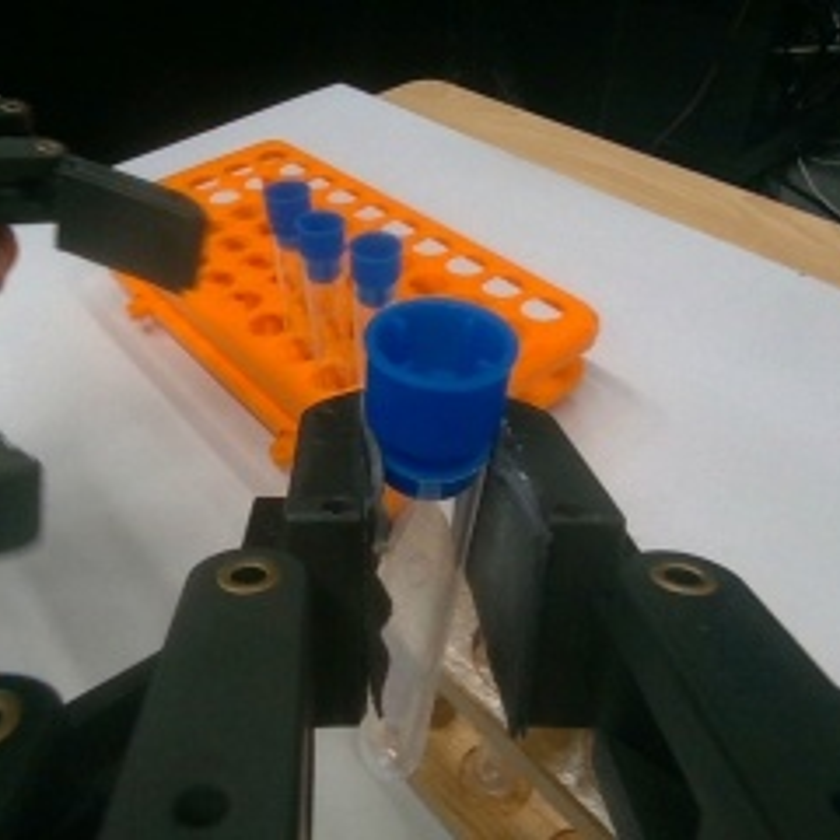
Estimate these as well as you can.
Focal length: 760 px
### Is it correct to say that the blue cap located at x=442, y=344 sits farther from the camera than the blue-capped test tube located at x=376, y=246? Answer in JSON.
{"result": "no"}

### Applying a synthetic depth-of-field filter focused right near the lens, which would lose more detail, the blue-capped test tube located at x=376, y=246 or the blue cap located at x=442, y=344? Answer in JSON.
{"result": "the blue-capped test tube"}

